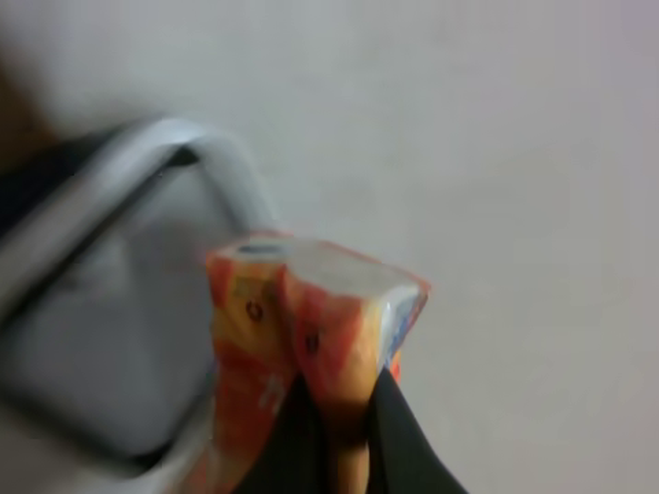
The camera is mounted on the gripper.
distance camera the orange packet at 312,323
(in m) 0.085
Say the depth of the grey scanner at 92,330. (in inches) 4.4
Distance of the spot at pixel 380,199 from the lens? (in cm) 19.3
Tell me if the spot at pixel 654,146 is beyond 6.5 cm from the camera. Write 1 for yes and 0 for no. 1
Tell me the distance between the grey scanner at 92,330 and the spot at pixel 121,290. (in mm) 12
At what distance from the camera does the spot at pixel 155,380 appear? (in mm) 129
